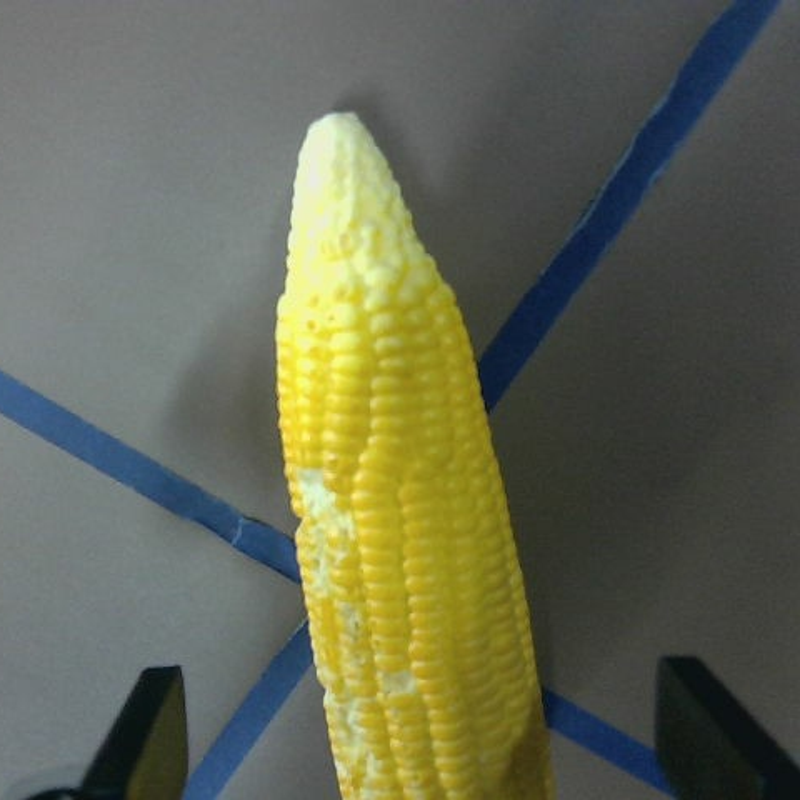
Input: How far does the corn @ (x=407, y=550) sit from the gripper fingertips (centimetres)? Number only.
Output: 3
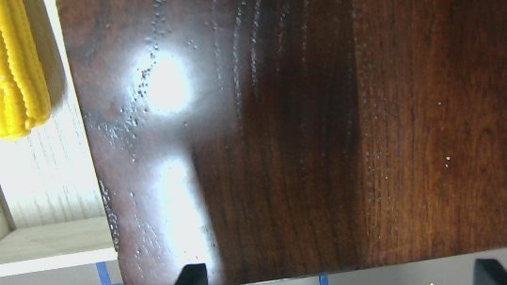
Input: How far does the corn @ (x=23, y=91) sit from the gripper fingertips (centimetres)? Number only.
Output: 23
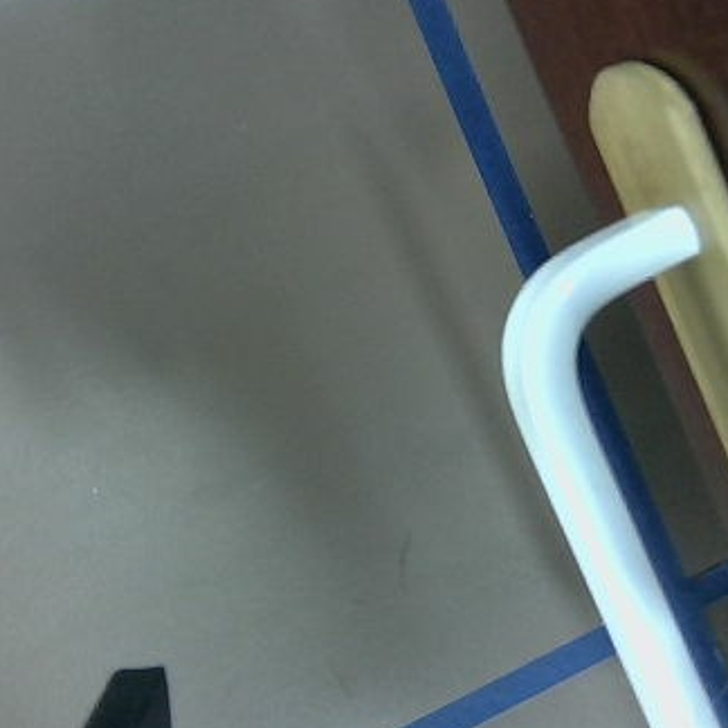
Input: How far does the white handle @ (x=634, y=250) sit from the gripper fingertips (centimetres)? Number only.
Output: 7
